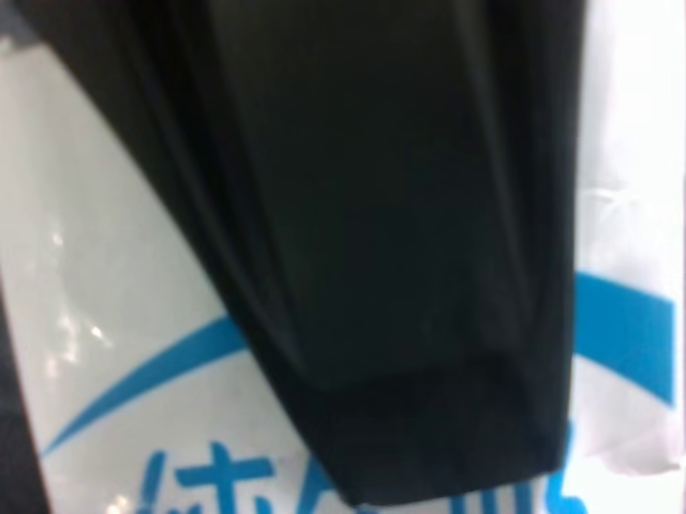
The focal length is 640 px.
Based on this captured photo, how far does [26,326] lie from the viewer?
0.339 m

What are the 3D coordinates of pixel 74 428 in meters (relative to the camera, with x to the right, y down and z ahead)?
(-0.136, 0.086, 0.333)

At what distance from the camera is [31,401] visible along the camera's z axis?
1.103ft

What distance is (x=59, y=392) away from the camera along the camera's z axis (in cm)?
33.6

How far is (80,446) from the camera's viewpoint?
0.332m

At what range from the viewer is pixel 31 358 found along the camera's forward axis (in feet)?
1.108

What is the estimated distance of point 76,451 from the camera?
0.332 metres

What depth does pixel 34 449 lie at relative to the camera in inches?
13.11

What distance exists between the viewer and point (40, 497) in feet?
1.066

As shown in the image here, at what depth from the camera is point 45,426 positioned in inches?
13.16
